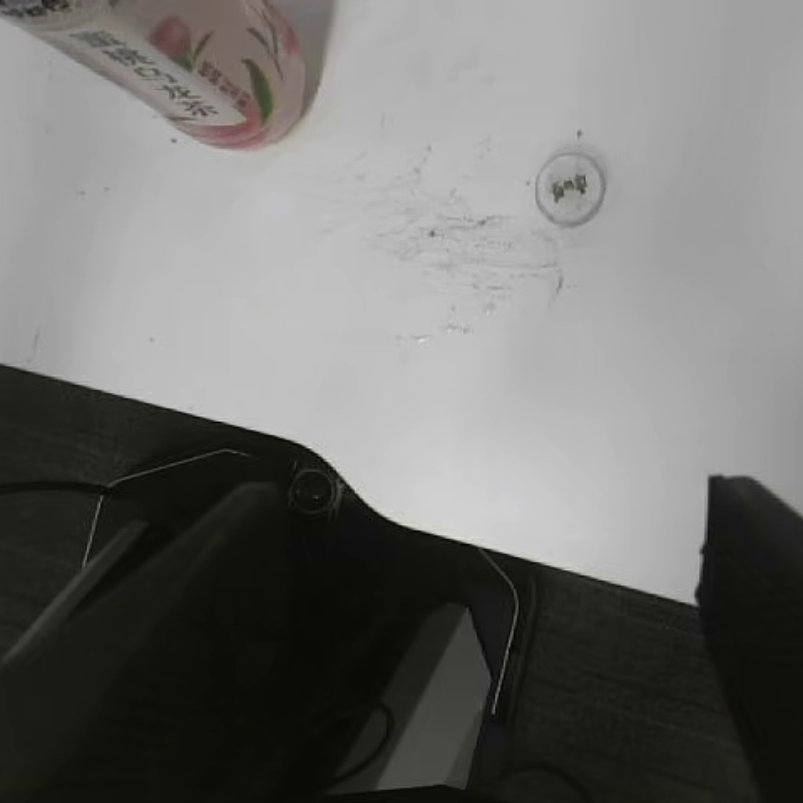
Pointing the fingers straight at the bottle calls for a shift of 0.095 m left and 0.051 m up.
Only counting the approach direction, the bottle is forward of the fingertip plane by 0.214 m.
